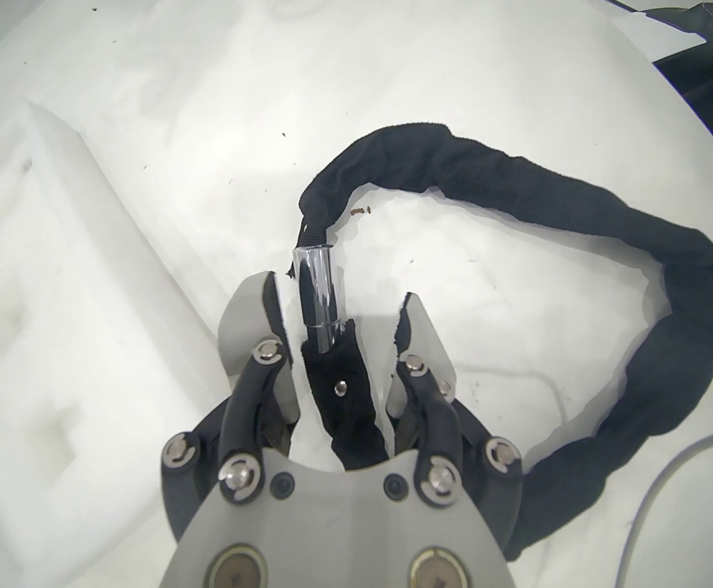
1. how long is the chrome cylinder at pixel (320, 297) actually, not in the image
(in m)
0.047 m
2. I'm about to grab the chrome cylinder at pixel (320, 297). How wide is it in m?
0.019 m
